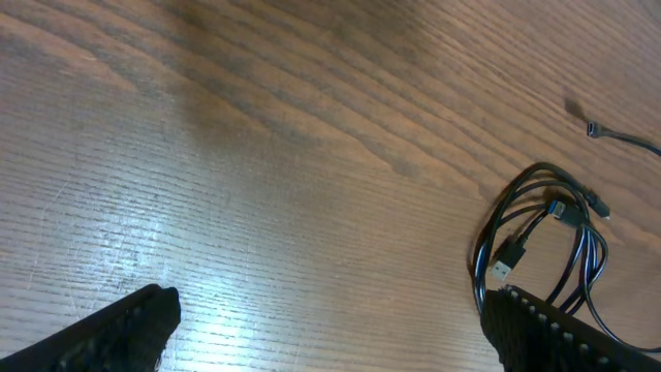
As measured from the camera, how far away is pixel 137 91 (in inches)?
6.97

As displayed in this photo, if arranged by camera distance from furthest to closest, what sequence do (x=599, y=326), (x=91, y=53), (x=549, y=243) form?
(x=599, y=326)
(x=549, y=243)
(x=91, y=53)

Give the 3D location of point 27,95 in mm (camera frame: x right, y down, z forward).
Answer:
(-150, -45, 163)

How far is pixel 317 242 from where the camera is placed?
23.1 centimetres

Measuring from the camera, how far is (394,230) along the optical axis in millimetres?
248

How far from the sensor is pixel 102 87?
0.172 meters

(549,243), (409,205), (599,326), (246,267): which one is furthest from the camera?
(599,326)

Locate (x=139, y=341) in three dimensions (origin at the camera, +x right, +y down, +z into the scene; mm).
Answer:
(-47, 38, 82)

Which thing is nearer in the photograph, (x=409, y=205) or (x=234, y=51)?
(x=234, y=51)

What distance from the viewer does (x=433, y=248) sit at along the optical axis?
264mm

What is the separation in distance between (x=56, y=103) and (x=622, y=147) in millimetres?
433

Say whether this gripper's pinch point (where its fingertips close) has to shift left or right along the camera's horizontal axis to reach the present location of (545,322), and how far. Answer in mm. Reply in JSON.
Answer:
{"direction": "right", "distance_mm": 48}

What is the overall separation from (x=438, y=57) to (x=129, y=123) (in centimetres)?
19.5

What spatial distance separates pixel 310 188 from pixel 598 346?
173 mm

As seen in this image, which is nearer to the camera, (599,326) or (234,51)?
(234,51)

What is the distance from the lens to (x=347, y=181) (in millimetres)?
227

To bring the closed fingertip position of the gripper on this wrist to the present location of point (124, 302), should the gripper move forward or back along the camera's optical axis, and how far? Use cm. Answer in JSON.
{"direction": "back", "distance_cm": 1.7}

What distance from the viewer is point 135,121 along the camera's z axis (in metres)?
0.180

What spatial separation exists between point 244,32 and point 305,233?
12.7cm

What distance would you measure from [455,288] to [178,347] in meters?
0.215

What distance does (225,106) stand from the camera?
193 mm

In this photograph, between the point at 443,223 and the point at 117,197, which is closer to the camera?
the point at 117,197

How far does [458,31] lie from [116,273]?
0.266m

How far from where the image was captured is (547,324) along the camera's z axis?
0.240ft

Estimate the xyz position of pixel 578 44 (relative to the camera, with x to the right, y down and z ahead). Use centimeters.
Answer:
(19.6, -11.3, 26.5)

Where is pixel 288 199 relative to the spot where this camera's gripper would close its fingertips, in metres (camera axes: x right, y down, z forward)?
(-0.028, -0.025, 0.122)

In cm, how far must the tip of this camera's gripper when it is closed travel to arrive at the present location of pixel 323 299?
15.5
